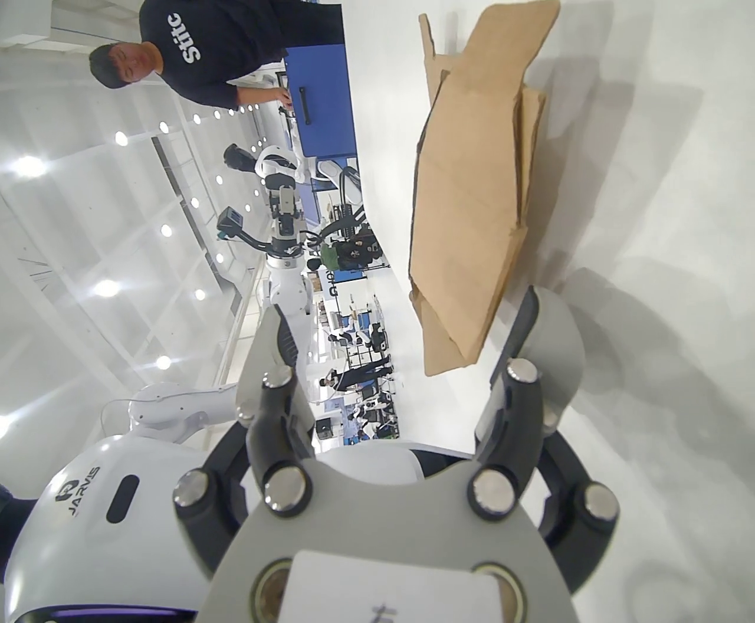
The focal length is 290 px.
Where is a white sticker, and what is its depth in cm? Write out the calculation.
Pixel: (326, 589)
Edge pixels: (286, 587), (498, 587)
Span in the image = 498 - 286 = 212 px
True span ≈ 3.5 cm
Depth = focal length * true span / span in the image = 290 * 3.5 / 212 = 4.8 cm
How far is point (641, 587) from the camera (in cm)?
9.9
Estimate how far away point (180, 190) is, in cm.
522.5
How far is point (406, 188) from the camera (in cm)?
31.6
